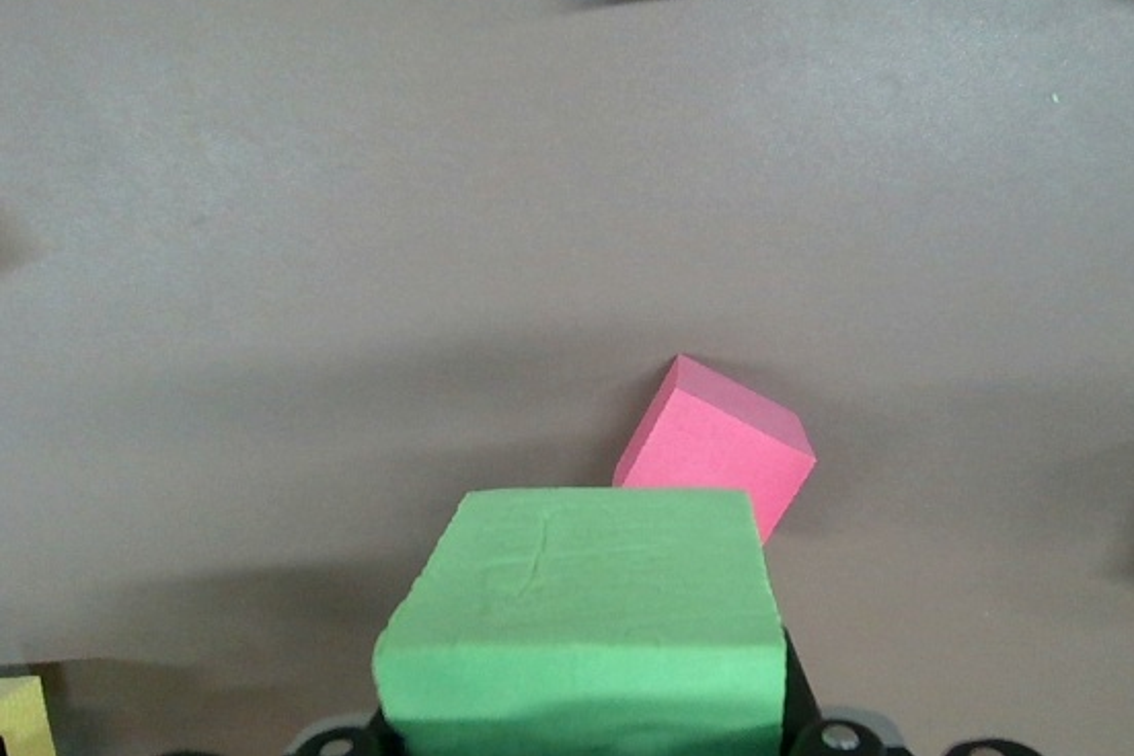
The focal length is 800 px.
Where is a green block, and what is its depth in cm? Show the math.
Position in the image: (582, 652)
Opposite edges: (374, 672), (783, 672)
Apparent size = 783 - 374 = 409 px
Real size ≈ 5.9 cm
Depth = focal length · real size / apparent size = 800 · 5.9 / 409 = 11.5 cm
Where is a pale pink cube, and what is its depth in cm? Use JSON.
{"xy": [709, 434], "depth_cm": 29.2}
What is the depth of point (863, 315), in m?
0.339
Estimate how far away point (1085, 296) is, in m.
0.333
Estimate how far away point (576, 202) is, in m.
0.335
